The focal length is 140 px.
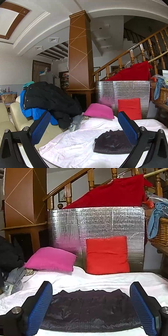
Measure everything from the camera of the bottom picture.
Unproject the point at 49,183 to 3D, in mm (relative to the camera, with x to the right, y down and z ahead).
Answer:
(-1241, -2398, 4219)

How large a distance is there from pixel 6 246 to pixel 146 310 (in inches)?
41.97

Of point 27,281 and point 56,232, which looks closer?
point 27,281

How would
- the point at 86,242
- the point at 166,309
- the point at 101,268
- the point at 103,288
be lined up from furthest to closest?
the point at 86,242 → the point at 101,268 → the point at 103,288 → the point at 166,309

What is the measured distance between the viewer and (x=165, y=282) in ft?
2.688

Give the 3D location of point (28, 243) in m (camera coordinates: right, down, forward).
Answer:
(-0.542, -0.077, 1.233)

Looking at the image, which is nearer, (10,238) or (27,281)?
(27,281)

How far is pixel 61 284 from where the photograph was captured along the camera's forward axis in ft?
3.093

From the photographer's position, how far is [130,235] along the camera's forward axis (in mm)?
1264

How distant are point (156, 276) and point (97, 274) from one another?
1.619 ft

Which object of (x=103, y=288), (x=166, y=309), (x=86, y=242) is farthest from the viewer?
(x=86, y=242)

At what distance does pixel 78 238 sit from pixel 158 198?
0.847 meters

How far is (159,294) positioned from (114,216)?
32.52 inches

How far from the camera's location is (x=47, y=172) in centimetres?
400.6

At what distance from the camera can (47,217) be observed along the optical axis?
1363 millimetres

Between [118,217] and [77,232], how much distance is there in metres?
0.432

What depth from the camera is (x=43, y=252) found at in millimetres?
1091

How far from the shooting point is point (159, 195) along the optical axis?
1.192 meters

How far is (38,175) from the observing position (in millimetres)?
1178

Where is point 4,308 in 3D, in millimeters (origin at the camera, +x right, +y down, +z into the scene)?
(-490, 349, 669)

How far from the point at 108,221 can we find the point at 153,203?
0.492 metres

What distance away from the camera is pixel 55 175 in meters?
4.130

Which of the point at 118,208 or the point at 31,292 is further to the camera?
the point at 118,208
